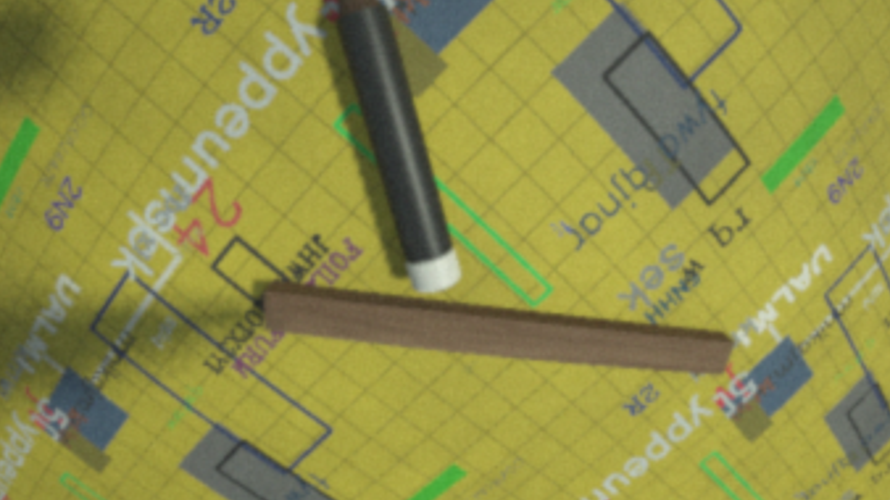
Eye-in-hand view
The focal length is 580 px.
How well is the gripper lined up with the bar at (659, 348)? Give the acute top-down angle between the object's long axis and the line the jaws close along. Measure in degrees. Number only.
8

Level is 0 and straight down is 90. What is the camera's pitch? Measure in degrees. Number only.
71

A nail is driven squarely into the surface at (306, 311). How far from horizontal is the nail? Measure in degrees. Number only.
89

